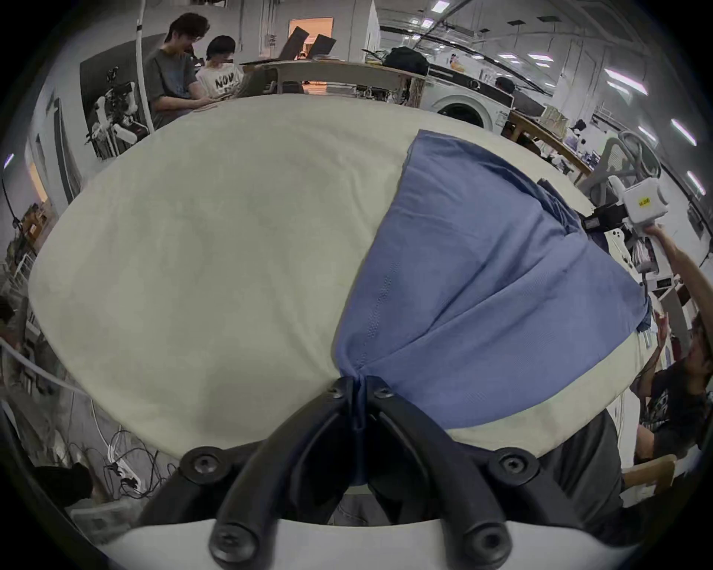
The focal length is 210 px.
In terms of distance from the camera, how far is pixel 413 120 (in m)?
0.44

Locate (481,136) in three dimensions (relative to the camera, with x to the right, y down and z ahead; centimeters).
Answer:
(45.2, -54.4, 55.3)

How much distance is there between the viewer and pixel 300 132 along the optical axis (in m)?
0.27

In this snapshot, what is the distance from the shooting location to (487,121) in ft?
2.97

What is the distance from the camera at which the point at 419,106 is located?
3.075 feet

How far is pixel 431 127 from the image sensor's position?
416 mm

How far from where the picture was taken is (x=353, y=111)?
410mm

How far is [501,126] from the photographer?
2.955 ft

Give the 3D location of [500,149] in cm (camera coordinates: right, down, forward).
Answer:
(45.5, -43.3, 47.6)

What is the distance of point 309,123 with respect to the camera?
0.30m

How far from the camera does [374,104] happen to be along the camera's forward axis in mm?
575
